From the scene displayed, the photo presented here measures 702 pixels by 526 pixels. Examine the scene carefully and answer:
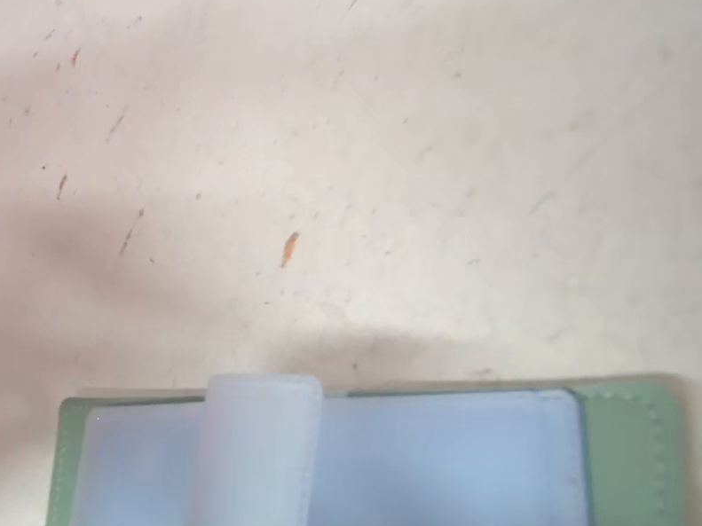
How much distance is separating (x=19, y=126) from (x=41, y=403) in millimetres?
142

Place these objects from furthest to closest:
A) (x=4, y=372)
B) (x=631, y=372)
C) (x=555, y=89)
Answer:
(x=4, y=372), (x=555, y=89), (x=631, y=372)

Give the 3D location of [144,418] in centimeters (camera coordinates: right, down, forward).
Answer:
(-6.1, 4.4, 17.1)

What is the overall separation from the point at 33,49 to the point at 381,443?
0.263m

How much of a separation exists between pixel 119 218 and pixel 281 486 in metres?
0.133

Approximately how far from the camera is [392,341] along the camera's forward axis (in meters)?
0.149

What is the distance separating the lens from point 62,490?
174 mm

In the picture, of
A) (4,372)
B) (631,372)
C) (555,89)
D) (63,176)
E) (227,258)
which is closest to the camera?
(631,372)

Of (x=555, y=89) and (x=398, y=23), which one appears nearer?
(x=555, y=89)

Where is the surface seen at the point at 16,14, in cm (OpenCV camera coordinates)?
(-18.1, -13.1, 31.1)

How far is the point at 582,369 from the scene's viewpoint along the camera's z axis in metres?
0.133

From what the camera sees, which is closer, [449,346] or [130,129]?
[449,346]

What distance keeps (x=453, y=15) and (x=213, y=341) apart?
10.0 centimetres

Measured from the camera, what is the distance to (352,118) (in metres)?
0.180

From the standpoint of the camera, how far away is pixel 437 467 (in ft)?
0.437

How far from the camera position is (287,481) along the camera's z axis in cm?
11.3

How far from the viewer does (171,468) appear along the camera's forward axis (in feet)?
0.525

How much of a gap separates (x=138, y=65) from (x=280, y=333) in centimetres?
13.5

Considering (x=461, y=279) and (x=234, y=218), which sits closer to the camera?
(x=461, y=279)

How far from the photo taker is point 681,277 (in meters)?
0.134

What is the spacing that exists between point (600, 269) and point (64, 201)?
0.614 ft

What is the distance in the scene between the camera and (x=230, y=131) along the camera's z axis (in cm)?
20.0

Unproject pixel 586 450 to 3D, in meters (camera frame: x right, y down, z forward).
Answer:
(0.041, 0.033, 0.125)
